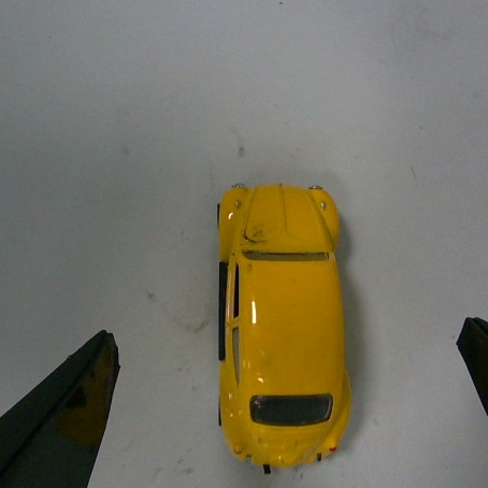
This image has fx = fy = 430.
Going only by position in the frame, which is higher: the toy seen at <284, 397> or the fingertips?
In the frame, the fingertips appear higher than the toy seen at <284, 397>.
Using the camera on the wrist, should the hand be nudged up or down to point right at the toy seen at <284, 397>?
Shift down, then it points at the toy seen at <284, 397>.
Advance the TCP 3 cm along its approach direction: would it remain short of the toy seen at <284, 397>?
no
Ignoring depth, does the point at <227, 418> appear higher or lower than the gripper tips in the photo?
The point at <227, 418> is lower in the photo.
